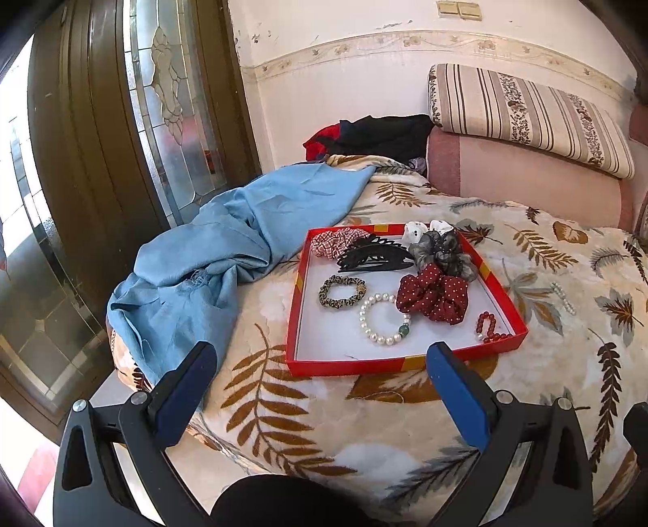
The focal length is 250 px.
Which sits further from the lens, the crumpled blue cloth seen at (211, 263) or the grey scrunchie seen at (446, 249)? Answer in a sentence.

The crumpled blue cloth is further.

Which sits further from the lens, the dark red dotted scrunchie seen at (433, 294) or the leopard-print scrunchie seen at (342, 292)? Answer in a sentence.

The leopard-print scrunchie is further.

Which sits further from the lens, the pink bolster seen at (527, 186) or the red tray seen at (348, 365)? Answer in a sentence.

The pink bolster is further.

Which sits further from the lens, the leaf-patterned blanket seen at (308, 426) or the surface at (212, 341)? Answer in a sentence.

The surface at (212, 341) is further.

